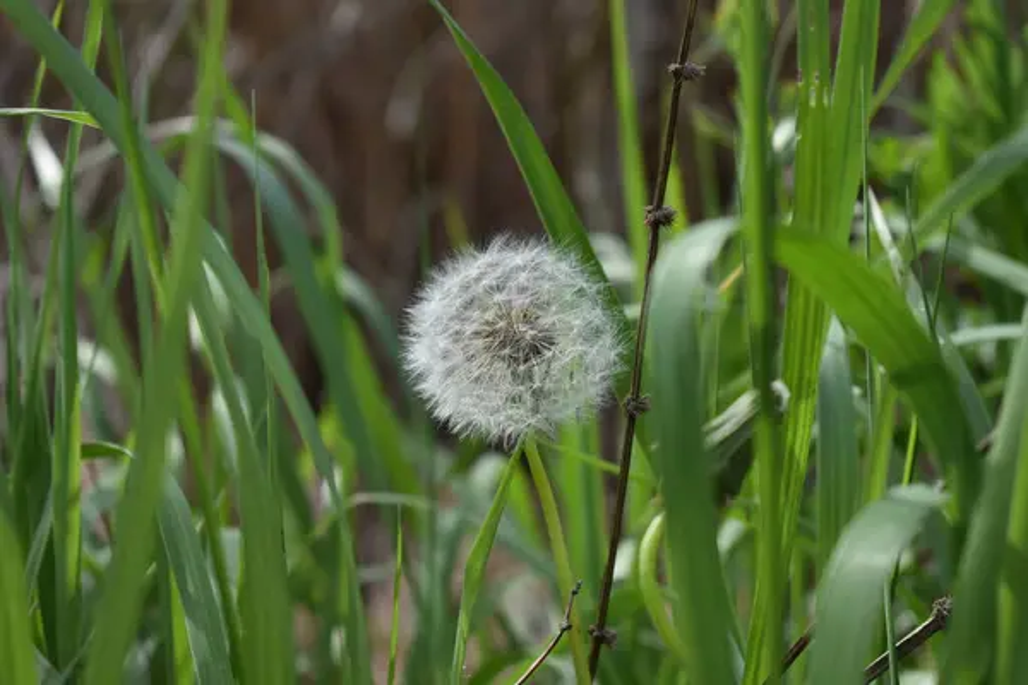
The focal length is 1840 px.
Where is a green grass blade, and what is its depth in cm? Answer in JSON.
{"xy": [893, 351], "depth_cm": 36.3}
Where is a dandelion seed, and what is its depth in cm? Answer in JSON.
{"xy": [511, 341], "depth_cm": 39.9}
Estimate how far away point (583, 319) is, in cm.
39.5
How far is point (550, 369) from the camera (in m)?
0.395
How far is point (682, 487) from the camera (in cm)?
32.6
